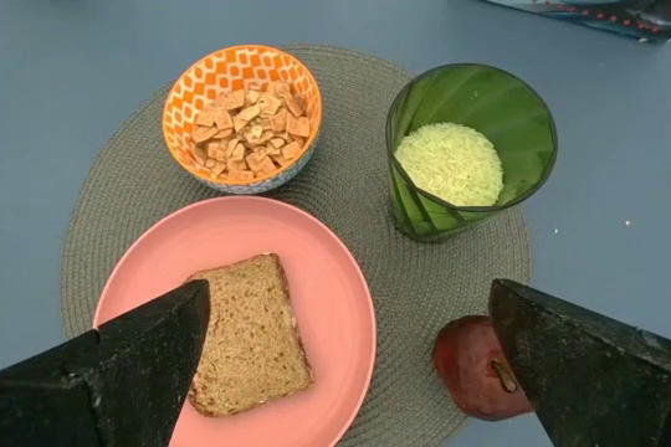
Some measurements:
**Viewing this photo on a small screen that starts at the top and scrolls down, which of the fruit @ (475, 373) or the green cup comes into view last?**
The fruit

**From the camera's view, which side of the gripper is the green cup not on, right or left?**
Left

